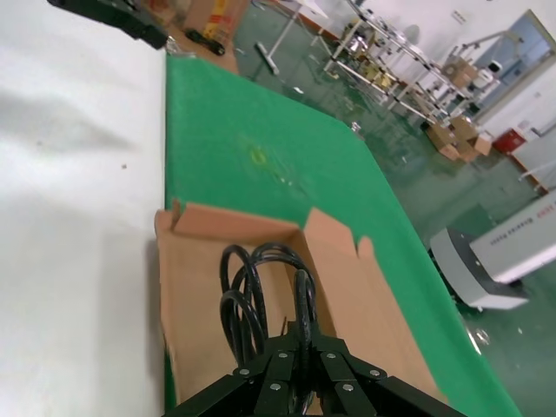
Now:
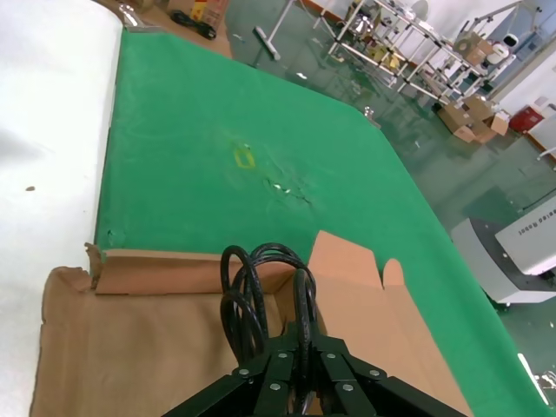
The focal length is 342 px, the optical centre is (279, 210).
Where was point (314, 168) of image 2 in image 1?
[310, 168]
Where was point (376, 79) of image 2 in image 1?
[368, 96]
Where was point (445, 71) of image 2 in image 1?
[434, 92]
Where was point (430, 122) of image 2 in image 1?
[418, 139]
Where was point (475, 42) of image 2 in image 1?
[462, 67]
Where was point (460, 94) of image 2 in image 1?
[447, 114]
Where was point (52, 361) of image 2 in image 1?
[161, 258]
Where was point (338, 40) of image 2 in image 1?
[334, 58]
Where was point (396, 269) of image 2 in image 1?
[368, 244]
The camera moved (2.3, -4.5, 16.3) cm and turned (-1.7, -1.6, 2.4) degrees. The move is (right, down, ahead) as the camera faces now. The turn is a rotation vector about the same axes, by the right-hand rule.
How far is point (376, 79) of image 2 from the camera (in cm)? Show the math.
In image 1: (368, 96)
Lens distortion: small
Without the rotation = (368, 96) rotated by (1.7, 1.6, -2.4) degrees = (374, 80)
Parallax in x = 374 - 376 = -2 px, too small to triangulate
Depth by eye ≈ 436.5 cm
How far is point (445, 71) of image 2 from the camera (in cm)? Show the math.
In image 1: (434, 92)
Lens distortion: small
Without the rotation = (434, 92) rotated by (1.7, 1.6, -2.4) degrees = (442, 72)
Parallax in x = 442 - 445 = -3 px, too small to triangulate
Depth by eye ≈ 487.8 cm
